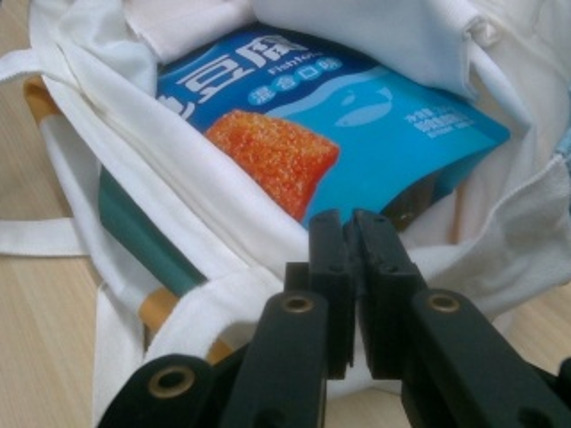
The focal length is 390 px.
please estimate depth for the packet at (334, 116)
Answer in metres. Depth: 0.186 metres.
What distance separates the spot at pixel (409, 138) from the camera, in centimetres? It's about 16.8 centimetres away.
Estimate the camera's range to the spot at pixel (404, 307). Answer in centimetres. 7.2 centimetres from the camera.
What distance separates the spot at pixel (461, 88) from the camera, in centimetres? I'd say 18.5 centimetres.
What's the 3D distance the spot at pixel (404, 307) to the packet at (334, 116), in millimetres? roughly 131 millimetres
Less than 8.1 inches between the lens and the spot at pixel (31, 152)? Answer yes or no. No
